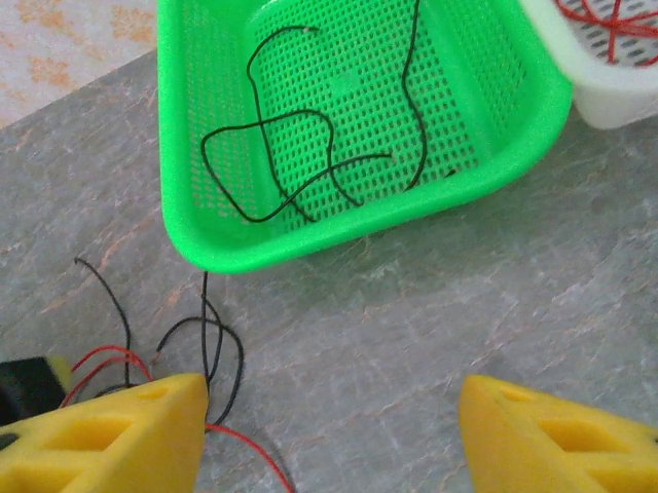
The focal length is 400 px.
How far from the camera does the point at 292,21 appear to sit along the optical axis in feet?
1.405

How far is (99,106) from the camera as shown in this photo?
0.524 metres

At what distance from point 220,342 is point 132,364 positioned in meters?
0.102

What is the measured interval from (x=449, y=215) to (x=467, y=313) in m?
0.075

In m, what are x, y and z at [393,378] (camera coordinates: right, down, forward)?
(0.043, 0.096, 0.285)

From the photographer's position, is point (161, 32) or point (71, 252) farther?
point (71, 252)

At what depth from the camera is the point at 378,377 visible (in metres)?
0.289

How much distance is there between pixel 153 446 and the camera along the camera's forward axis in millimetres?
68

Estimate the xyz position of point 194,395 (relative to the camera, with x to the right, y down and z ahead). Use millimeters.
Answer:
(-30, 33, 86)

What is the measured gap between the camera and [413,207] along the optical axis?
215mm

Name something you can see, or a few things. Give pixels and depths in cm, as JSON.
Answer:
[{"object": "green basket", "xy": [360, 221], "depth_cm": 22.3}, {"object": "white basket", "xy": [607, 98], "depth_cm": 19.4}]

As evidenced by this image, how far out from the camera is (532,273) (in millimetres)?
272

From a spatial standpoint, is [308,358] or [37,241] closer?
[308,358]

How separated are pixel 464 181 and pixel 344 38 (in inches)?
10.13

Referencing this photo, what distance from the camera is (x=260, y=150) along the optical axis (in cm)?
38.2

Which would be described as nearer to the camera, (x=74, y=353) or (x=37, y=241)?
(x=74, y=353)

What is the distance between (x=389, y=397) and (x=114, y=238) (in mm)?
338

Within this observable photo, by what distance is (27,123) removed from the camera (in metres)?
0.578
